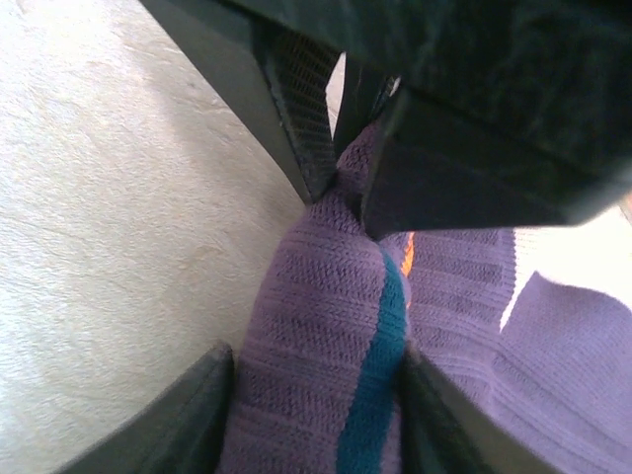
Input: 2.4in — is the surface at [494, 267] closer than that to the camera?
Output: No.
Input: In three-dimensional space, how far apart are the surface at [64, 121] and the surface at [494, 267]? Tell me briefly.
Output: 5in or so.
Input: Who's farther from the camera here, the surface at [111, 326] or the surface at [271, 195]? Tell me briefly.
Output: Looks like the surface at [271, 195].
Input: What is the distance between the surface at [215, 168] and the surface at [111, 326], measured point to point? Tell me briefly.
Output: The distance is about 2in.
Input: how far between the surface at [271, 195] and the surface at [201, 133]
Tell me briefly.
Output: 1in
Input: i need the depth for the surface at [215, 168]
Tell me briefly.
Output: It's 4in away.
